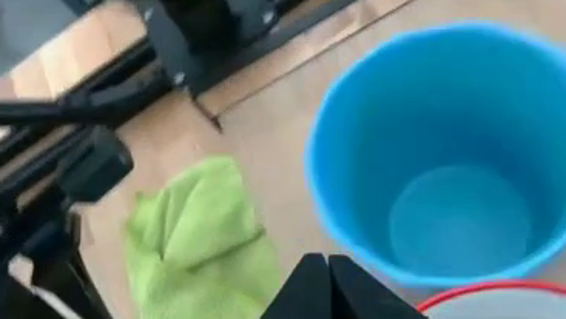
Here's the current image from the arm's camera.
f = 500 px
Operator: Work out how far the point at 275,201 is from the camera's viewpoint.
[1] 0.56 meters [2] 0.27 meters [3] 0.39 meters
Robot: 2
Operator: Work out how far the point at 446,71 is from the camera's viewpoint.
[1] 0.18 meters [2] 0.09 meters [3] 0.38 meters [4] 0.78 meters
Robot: 1
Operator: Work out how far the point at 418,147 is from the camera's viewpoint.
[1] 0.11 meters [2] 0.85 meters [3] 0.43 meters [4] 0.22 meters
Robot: 4
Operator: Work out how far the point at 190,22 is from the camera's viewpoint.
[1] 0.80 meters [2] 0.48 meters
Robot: 2
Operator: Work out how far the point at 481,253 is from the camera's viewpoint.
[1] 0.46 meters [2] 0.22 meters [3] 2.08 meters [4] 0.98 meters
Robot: 2
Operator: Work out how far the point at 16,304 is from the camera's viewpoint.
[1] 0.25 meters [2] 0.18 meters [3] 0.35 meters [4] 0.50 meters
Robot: 1
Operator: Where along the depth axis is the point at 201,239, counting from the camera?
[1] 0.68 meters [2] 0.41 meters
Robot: 2
